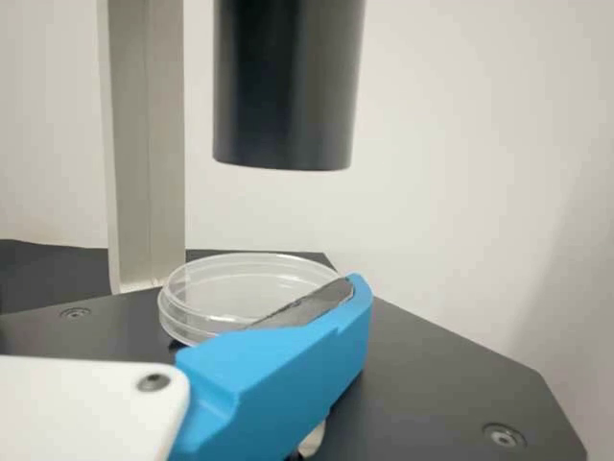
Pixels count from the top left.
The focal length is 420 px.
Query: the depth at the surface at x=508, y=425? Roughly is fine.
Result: 12 centimeters
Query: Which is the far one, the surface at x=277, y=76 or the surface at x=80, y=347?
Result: the surface at x=80, y=347
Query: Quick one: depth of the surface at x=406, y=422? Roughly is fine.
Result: 12 centimeters
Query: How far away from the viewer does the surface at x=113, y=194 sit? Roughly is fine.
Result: 22 centimeters
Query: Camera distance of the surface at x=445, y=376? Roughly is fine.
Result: 14 centimeters
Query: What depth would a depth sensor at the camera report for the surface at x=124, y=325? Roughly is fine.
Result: 17 centimeters
